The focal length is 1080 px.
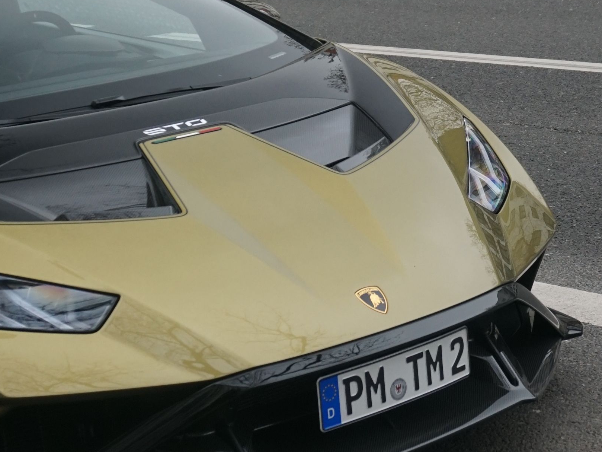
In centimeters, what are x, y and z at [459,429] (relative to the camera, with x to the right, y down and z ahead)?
(36, 46, 245)

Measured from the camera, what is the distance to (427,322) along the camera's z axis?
2.40m

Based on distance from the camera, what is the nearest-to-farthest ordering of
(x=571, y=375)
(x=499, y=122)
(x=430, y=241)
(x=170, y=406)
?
(x=170, y=406)
(x=430, y=241)
(x=571, y=375)
(x=499, y=122)

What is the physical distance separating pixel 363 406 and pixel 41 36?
5.47 ft

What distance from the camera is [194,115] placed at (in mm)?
2889

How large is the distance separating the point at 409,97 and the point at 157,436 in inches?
58.5

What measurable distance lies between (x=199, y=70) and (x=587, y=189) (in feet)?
7.08

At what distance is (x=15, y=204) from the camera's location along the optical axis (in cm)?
246

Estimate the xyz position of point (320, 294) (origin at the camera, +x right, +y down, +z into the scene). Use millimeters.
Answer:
(42, 150, 2381)

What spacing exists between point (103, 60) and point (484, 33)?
17.6 ft

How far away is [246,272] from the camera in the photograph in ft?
7.87

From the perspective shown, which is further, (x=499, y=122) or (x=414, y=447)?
(x=499, y=122)

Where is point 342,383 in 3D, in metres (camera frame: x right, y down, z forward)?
(0.09, 0.34, 2.30)

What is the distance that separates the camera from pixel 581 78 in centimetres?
659

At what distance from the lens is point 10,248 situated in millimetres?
2333

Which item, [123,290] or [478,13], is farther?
[478,13]

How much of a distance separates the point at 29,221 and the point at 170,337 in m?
0.45

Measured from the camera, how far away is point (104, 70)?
127 inches

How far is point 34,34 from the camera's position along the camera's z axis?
3330 mm

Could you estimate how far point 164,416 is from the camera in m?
2.18

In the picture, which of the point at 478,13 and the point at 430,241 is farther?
the point at 478,13

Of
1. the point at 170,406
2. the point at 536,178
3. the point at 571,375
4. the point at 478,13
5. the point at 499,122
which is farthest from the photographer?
the point at 478,13

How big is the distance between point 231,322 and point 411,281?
0.45m
